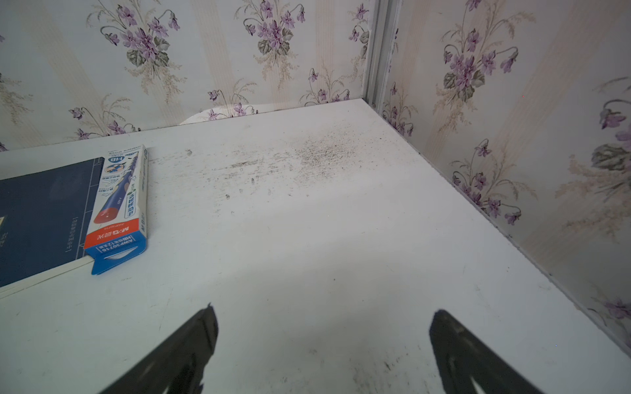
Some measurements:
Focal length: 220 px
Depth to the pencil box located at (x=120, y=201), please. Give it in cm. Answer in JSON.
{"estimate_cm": 26.6}
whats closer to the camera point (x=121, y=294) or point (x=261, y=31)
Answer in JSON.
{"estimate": "point (x=121, y=294)"}
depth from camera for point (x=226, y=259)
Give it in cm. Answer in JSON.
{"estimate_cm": 23.2}
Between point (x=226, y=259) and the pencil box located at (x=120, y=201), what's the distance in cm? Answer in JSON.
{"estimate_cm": 15.7}
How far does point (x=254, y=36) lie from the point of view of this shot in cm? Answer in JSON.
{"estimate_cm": 39.5}
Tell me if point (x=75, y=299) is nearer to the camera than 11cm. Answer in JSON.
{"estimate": false}
